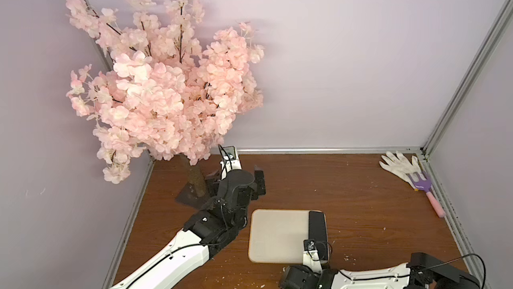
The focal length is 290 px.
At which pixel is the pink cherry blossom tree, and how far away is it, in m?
(163, 81), 0.558 m
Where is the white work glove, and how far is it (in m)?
(397, 165), 1.179 m
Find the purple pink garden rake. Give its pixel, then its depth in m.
(424, 184), 1.111 m
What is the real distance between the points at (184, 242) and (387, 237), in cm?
71.9
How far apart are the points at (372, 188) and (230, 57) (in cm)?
71.7
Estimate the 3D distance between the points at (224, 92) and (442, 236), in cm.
85.0
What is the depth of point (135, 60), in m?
0.494
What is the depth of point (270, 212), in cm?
103.2
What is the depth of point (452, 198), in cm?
112.6
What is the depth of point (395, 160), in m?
1.198
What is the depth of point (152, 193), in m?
1.117
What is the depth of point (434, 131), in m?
1.174
